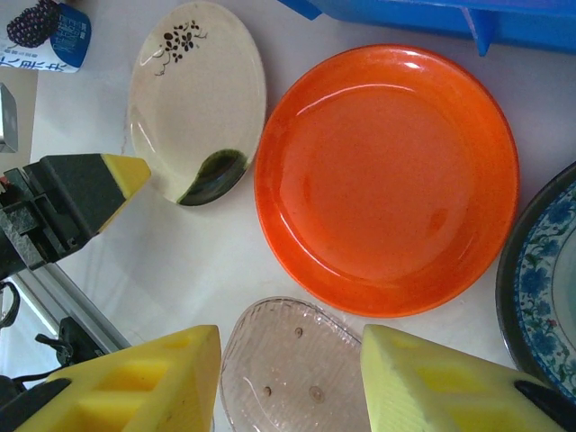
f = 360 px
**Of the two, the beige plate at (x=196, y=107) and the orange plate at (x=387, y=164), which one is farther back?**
beige plate

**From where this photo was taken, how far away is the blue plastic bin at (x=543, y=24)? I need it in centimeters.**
12.1

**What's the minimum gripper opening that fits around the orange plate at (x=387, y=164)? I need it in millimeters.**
147

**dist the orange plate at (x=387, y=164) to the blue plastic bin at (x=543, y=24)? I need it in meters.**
0.092

